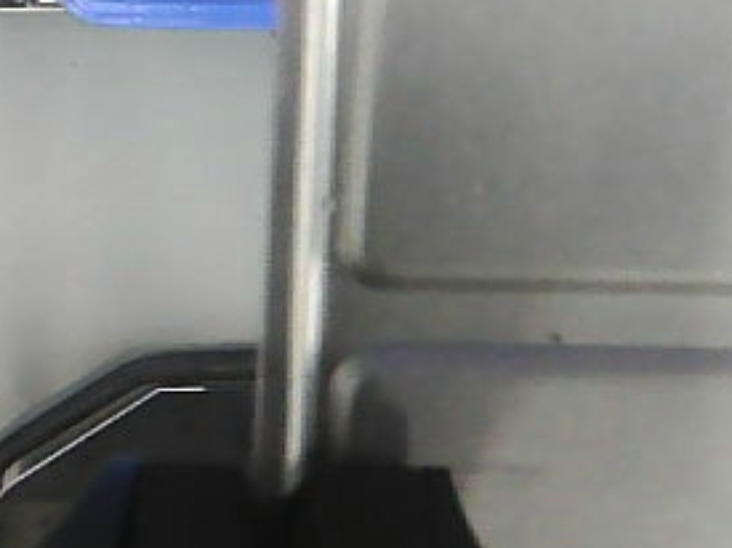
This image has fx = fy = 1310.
Operator: Where along the depth axis is pixel column 608, row 453, counting from the camera? Tell me briefly.
Robot: Pixel column 608, row 453 has a depth from the camera of 12.9 cm.
Operator: Where along the depth axis is pixel column 730, row 320, counting from the camera? Tell me briefly.
Robot: Pixel column 730, row 320 has a depth from the camera of 12.6 cm.
Operator: Where along the depth axis is pixel column 722, row 387, counting from the camera? Tell me briefly.
Robot: Pixel column 722, row 387 has a depth from the camera of 12.9 cm.
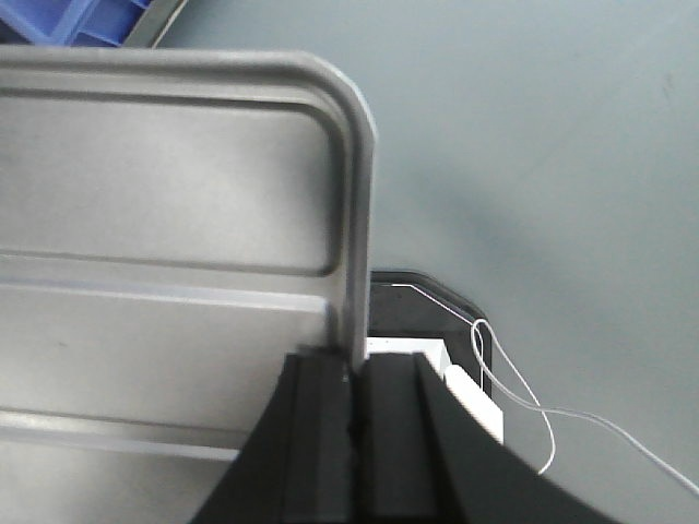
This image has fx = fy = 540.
Operator: Where along the depth axis is pixel column 629, row 207, counting from the camera? Tell me briefly.
Robot: Pixel column 629, row 207 has a depth from the camera of 91.9 cm.
Operator: Where along the depth axis is pixel column 170, row 245, counting from the camera? Tell me briefly.
Robot: Pixel column 170, row 245 has a depth from the camera of 12.1 cm.
Operator: Where along the depth axis is pixel column 152, row 130, counting from the camera? Tell me briefly.
Robot: Pixel column 152, row 130 has a depth from the camera of 11.5 cm.
